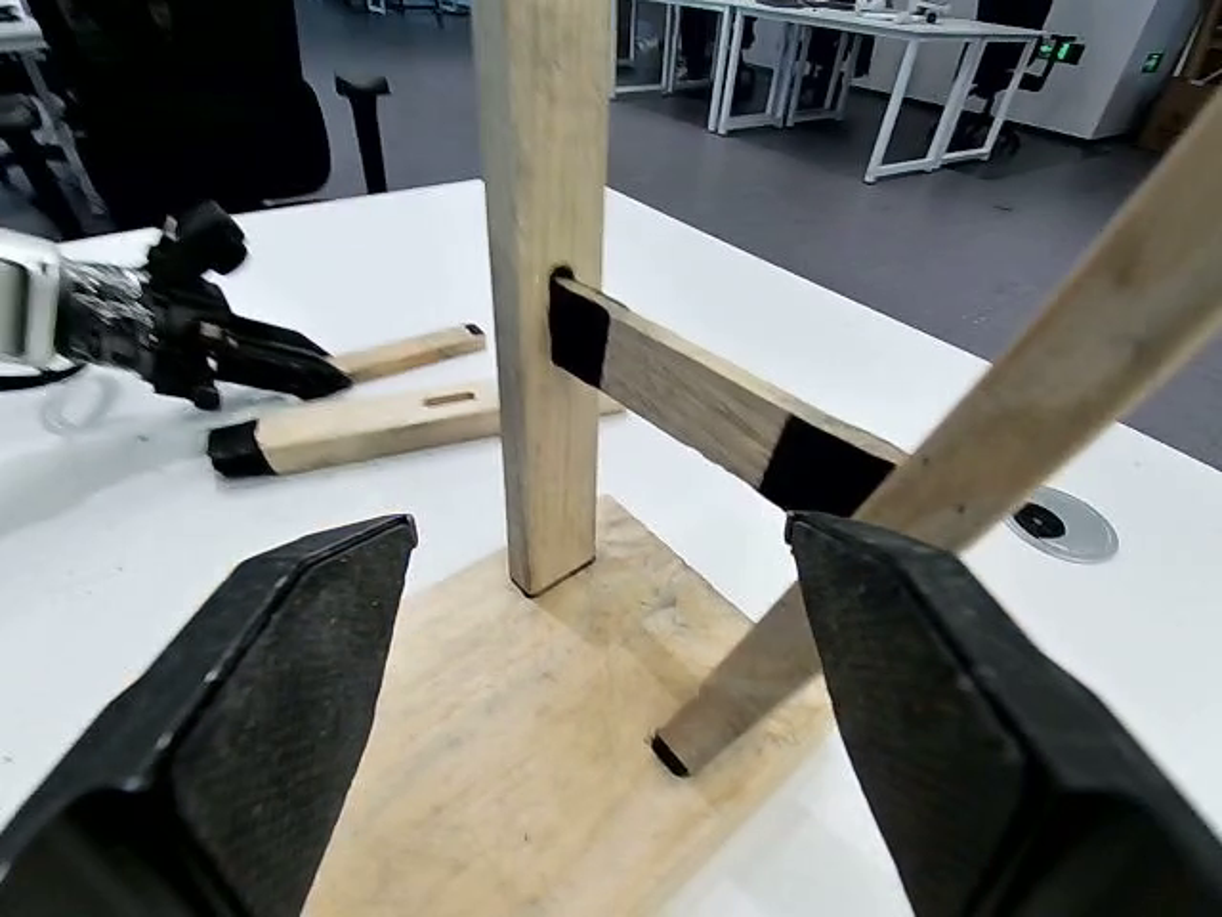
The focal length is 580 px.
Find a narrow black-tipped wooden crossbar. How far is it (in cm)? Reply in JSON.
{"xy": [795, 453], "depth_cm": 13.9}
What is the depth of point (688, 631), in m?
0.225
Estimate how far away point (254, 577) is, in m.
0.068
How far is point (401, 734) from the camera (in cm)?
19.2
